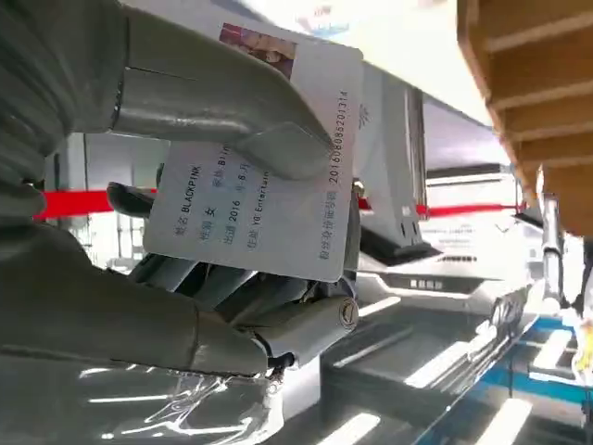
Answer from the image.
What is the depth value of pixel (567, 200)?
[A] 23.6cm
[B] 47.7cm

A

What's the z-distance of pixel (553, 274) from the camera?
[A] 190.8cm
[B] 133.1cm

A

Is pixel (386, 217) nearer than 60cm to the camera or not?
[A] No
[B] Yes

A

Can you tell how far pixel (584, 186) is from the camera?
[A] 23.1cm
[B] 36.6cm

A

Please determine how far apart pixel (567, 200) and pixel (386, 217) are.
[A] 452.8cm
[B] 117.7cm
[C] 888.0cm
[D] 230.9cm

B

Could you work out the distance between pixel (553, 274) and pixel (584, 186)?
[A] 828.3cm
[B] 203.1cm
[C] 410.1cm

B

